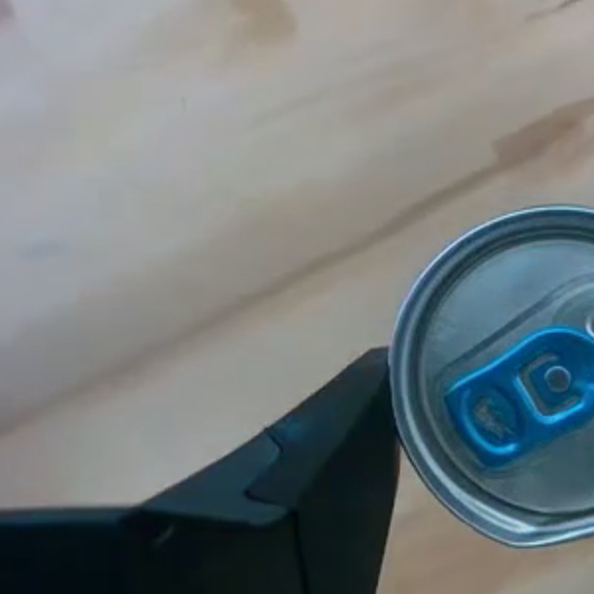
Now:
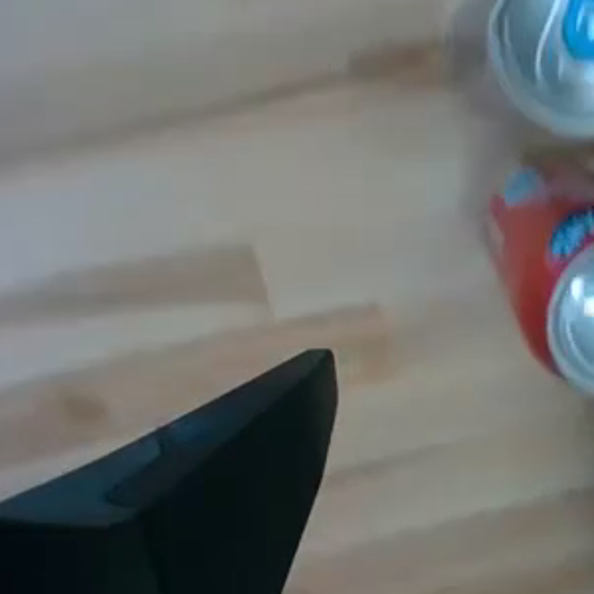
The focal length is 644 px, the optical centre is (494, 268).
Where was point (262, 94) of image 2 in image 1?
[404, 210]
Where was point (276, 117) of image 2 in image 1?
[424, 233]
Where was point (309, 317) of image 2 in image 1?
hidden
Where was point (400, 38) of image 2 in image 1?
[545, 108]
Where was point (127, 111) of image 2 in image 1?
[269, 266]
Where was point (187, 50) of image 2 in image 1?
[320, 185]
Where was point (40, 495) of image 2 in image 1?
on the gripper
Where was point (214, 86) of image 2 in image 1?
[353, 215]
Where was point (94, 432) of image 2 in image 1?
out of view
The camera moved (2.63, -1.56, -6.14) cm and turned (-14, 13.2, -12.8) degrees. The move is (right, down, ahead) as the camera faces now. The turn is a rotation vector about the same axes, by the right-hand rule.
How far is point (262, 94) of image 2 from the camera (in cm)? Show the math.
Same point in image 1: (404, 210)
Lens distortion: small
With the camera's turn undone = (404, 210) rotated by (14, -13.2, 12.8) degrees = (271, -3)
Disparity in y = -3 - 94 = -97 px
Pixels from centre = -3 - 268 = -271 px
Depth = (focal length × move down - pixels from centre × move ahead) / disparity = (644 × (-1.56) - (-271) × (-6.14)) / (-97) = (-1004.64 - 1663.94) / (-97) = -2668.58 / (-97) = 27.5 cm
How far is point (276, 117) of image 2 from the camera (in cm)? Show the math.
Same point in image 1: (424, 233)
Lens distortion: small
With the camera's turn undone = (424, 233) rotated by (14, -13.2, 12.8) degrees = (290, 30)
Disparity in y = 30 - 117 = -87 px
Pixels from centre = 30 - 268 = -238 px
Depth = (focal length × move down - pixels from centre × move ahead) / disparity = (644 × (-1.56) - (-238) × (-6.14)) / (-87) = (-1004.64 - 1461.32) / (-87) = -2465.96 / (-87) = 28.3 cm
